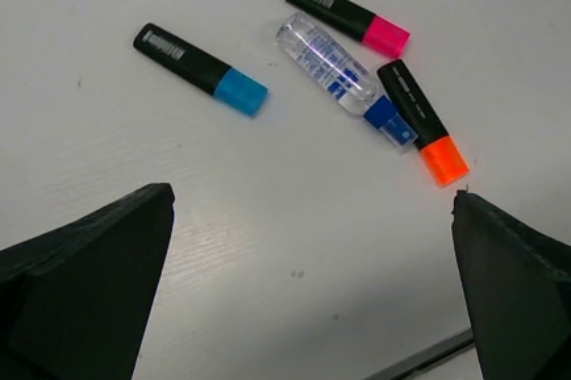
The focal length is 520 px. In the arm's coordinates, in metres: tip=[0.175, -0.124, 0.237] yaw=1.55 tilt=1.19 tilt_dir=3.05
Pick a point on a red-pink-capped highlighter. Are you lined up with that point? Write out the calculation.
Red-pink-capped highlighter: pixel (325, 5)
Going straight down, the gripper lands at: (268, 259)
Gap right in the image ≈ 0.036 m
Gap up in the image ≈ 0.195 m
Image right, in the arm's axes = (cos(yaw), sin(yaw)) = (cos(1.55), sin(1.55)) = (0.021, 1.000)
Image up, in the arm's axes = (-sin(yaw), cos(yaw)) = (-1.000, 0.021)
Move = gap right × image right + gap up × image up = 0.036 × (0.021, 1.000) + 0.195 × (-1.000, 0.021) = (-0.194, 0.040) m
New position = tip + move = (0.175, -0.124) + (-0.194, 0.040) = (-0.019, -0.084) m
Distance to move = √((-0.194)² + 0.040²) = 0.198 m
Lined up (within 0.02 m)? 0.198 ≥ 0.02, so no
